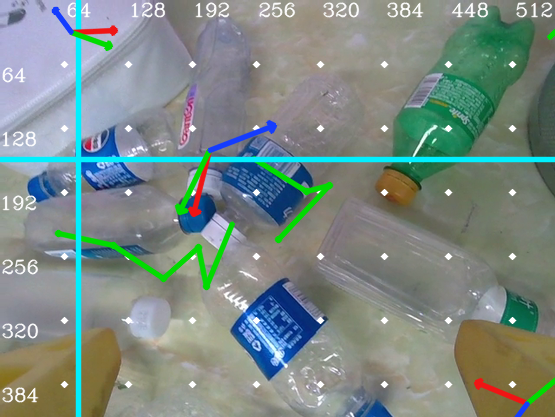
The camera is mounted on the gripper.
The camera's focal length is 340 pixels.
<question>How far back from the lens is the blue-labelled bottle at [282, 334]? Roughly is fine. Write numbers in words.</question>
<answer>twenty-one centimetres</answer>
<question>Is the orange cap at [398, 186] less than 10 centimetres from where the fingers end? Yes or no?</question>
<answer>no</answer>
